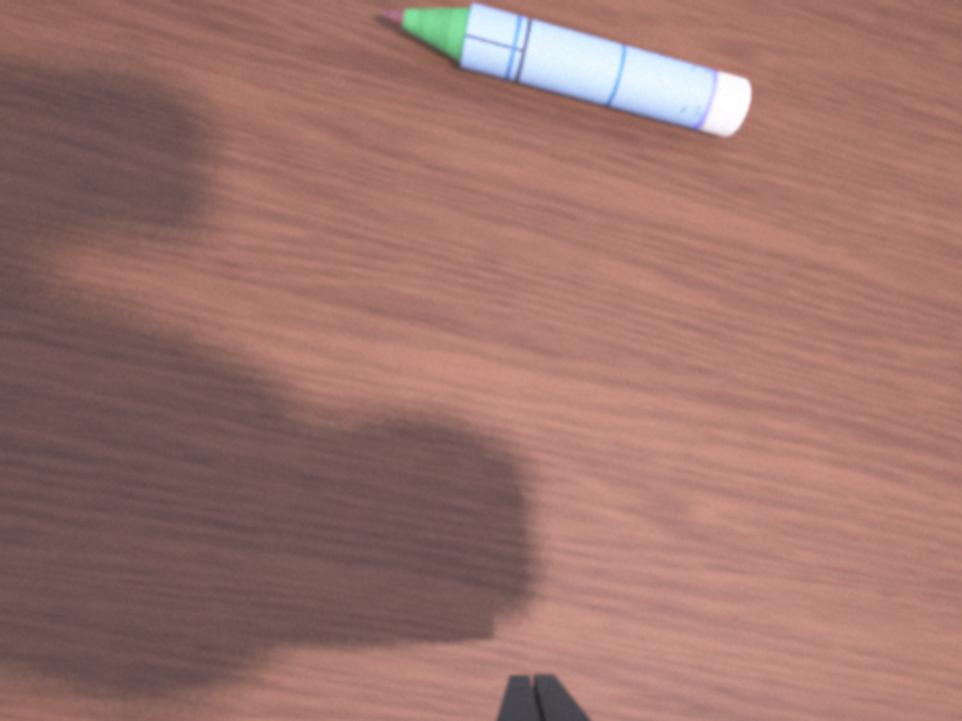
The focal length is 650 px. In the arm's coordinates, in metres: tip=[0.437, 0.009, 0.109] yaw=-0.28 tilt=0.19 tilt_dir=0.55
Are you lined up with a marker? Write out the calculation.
Marker: pixel (582, 67)
Going straight down, the gripper lands at: (511, 657)
Error right in the picture ~ 0.020 m
Error up in the picture ~ 0.166 m
Picture right, in the arm's axes = (cos(yaw), sin(yaw)) = (cos(-0.28), sin(-0.28)) = (0.961, -0.276)
Picture up, in the arm's axes = (-sin(yaw), cos(yaw)) = (0.276, 0.961)
Move = error right * picture right + error up * picture up = 0.020 * (0.961, -0.276) + 0.166 * (0.276, 0.961) = (0.065, 0.154) m
Goal = tip + move = (0.437, 0.009) + (0.065, 0.154) = (0.502, 0.163) m
Length of the move = sqrt(0.065**2 + 0.154**2) = 0.167 m
Lined up (within 0.02 m)? 0.167 >= 0.02, so no
